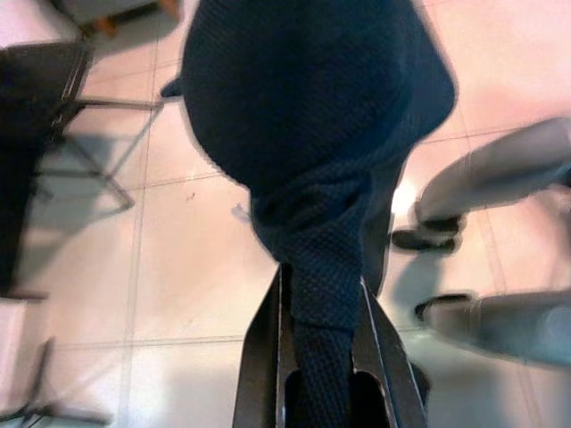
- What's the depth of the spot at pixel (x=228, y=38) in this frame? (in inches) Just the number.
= 3.2
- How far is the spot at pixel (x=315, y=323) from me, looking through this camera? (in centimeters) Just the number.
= 6.9
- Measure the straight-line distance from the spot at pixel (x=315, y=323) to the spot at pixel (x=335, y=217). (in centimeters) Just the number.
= 2.2
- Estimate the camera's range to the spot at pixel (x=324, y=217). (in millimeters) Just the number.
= 76
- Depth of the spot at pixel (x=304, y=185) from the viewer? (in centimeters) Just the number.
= 7.9
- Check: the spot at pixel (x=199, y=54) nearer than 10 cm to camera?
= Yes
